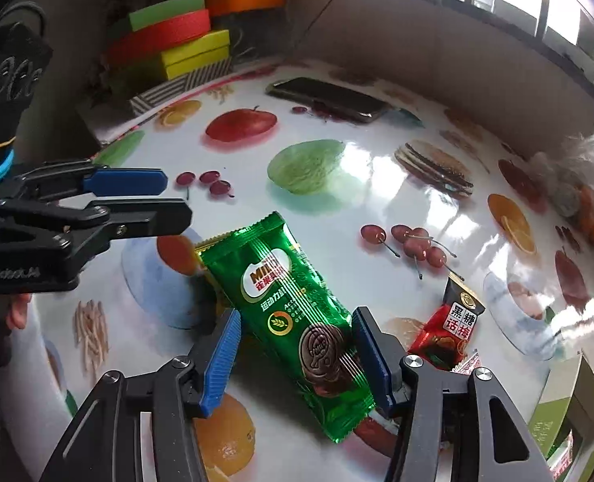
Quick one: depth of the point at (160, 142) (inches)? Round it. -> ~10 inches
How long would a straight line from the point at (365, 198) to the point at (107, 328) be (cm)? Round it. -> ~23 centimeters
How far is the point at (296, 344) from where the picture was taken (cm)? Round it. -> ~11 centimeters
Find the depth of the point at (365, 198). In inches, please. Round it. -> ~8 inches
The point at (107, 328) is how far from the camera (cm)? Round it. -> ~13 centimeters
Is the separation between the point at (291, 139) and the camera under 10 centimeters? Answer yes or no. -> No
